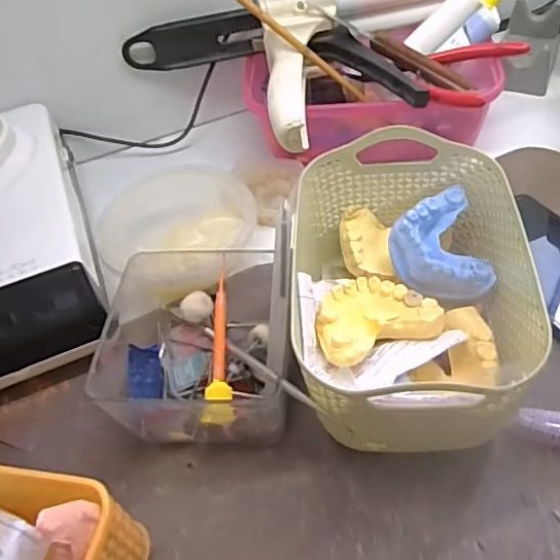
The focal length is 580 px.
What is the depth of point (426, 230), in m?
0.328
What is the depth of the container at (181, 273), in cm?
32.7
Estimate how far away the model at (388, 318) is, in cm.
31.3
